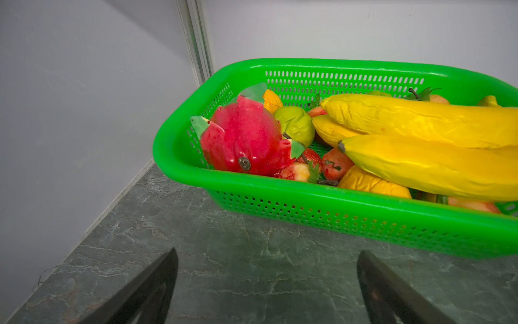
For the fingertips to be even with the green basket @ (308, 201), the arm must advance 0.036 m.
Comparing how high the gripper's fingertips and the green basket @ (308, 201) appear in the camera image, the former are lower.
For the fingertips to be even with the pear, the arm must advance 0.175 m.
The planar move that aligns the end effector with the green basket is 0.032 m to the right and 0.009 m up.
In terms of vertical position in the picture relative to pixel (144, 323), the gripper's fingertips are further up.
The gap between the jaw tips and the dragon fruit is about 0.104 m.
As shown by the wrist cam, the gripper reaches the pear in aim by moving up.
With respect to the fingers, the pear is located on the right.
